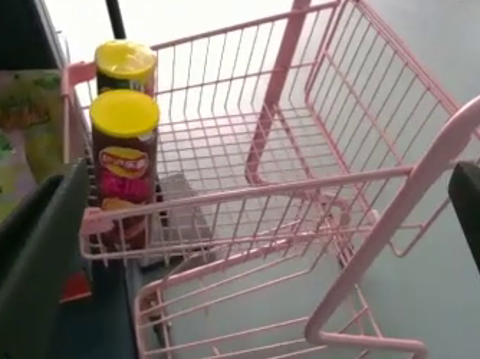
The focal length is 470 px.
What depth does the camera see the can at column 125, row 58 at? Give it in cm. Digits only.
53.1
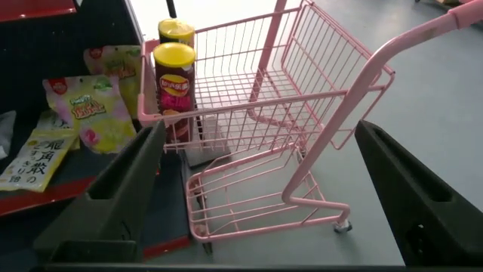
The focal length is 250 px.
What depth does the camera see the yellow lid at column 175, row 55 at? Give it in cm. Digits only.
39.8
